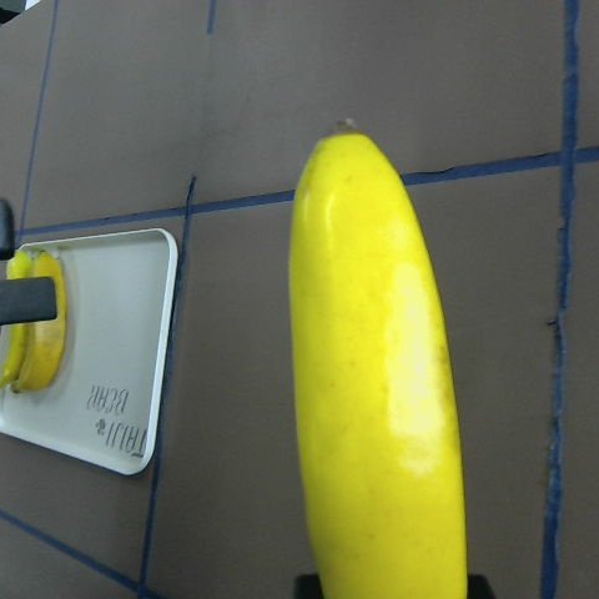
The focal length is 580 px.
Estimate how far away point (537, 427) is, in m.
0.374
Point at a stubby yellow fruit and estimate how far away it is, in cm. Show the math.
Pixel: (379, 454)
Edge pixels: (294, 374), (448, 360)
Apparent size = √((448 − 294)² + (374 − 360)²) = 155 px
True size ≈ 3.4 cm
Distance = focal length × true size / apparent size = 580 × 3.4 / 155 = 12.7 cm
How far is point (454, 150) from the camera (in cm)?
44.0
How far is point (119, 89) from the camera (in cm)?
75.8
